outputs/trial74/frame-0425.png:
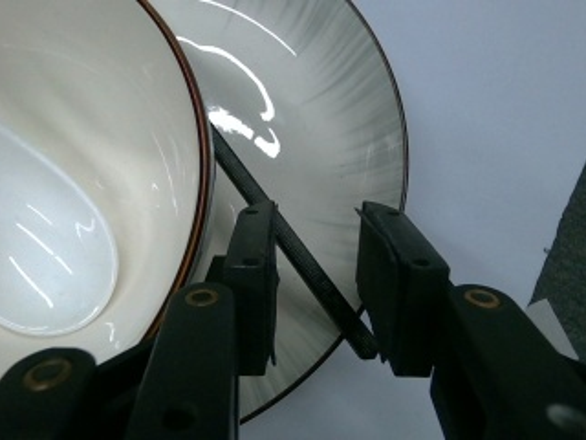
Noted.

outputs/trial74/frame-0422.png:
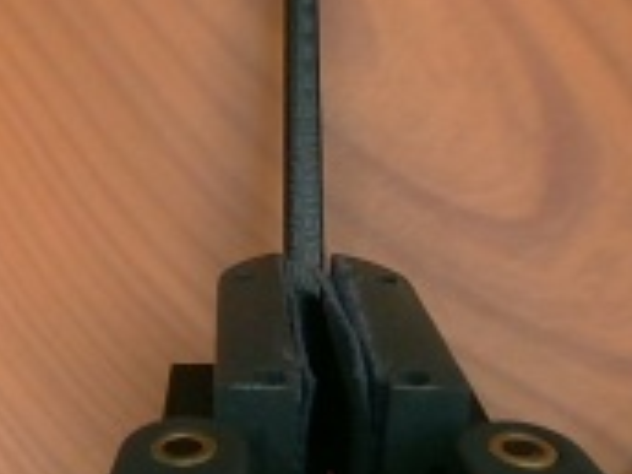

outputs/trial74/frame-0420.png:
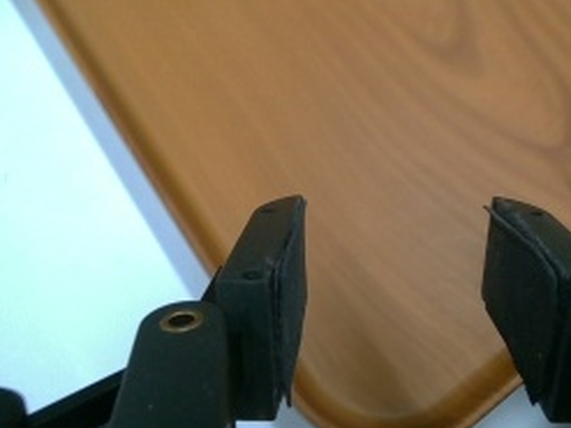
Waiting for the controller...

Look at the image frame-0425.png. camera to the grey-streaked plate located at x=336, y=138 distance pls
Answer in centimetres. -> 14.4 cm or so.
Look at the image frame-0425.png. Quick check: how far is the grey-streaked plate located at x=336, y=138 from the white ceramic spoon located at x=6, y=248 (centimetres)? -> Around 10.9 cm, point to point.
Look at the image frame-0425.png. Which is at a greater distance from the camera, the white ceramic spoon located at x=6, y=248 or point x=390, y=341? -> The white ceramic spoon located at x=6, y=248, by depth.
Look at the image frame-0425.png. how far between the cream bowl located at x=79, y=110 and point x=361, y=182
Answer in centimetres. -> It's about 9.6 cm.
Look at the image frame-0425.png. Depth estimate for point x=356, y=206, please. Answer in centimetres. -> 14.3 cm.
